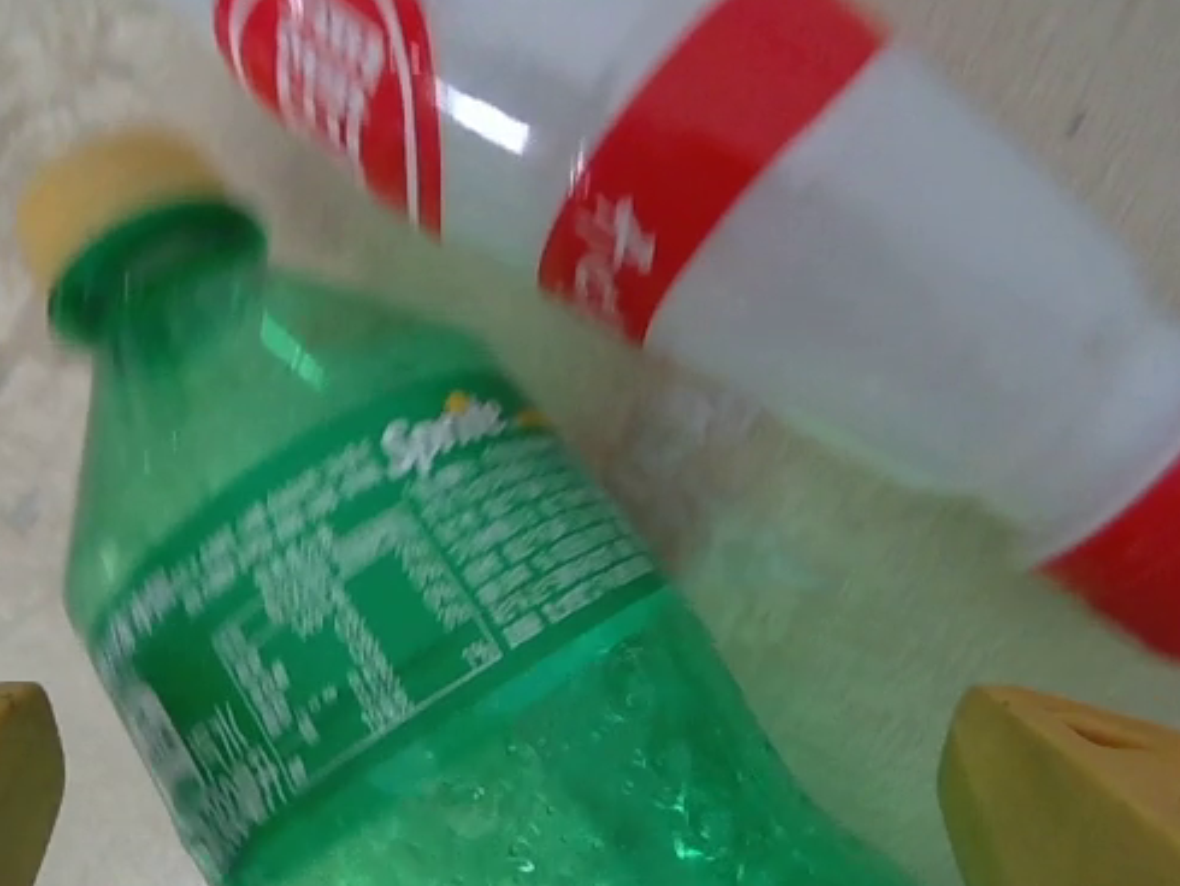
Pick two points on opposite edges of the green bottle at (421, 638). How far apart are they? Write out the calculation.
Actual span ≈ 5.3 cm
Opposite edges: (176, 825), (607, 498)
Apparent span = √((607 − 176)² + (825 − 498)²) = 541 px
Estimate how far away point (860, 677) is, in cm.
12.1
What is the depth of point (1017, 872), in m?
0.081
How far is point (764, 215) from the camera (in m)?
0.088
